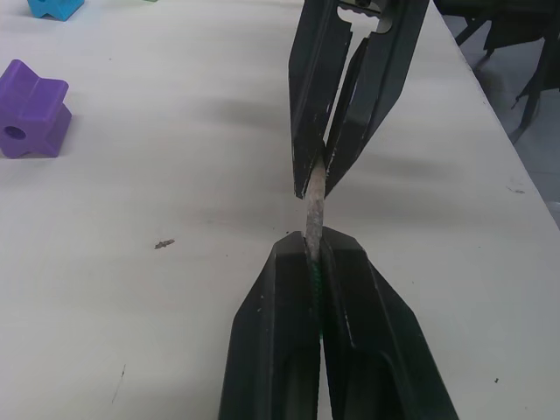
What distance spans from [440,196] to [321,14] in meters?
0.09

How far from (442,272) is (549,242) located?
0.05 m

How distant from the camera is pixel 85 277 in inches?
4.67

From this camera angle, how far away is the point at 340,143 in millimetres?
99

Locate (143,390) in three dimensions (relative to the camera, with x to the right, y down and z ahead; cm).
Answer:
(-3.9, 5.2, 9.9)

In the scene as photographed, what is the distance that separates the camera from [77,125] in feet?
0.55

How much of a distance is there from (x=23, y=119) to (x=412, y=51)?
0.482ft

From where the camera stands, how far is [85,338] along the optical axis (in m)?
0.11

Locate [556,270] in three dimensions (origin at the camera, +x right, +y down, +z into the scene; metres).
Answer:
(0.106, 0.023, 0.130)

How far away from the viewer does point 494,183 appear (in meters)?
0.16

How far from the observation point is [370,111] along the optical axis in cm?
9.8

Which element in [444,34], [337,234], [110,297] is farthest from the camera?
[444,34]

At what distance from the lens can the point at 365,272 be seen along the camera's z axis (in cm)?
7.2

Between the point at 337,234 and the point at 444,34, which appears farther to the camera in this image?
the point at 444,34

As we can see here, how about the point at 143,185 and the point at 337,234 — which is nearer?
the point at 337,234

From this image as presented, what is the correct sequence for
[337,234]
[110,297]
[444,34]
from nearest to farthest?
[337,234], [110,297], [444,34]

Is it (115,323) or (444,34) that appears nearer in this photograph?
(115,323)

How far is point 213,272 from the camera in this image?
0.12 meters

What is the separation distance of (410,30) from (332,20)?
2.5 centimetres

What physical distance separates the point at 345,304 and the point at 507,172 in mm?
140

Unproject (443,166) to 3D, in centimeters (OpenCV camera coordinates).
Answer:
(7.7, -2.0, 16.0)

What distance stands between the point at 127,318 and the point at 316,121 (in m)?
0.09

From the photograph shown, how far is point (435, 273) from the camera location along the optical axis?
4.98 inches
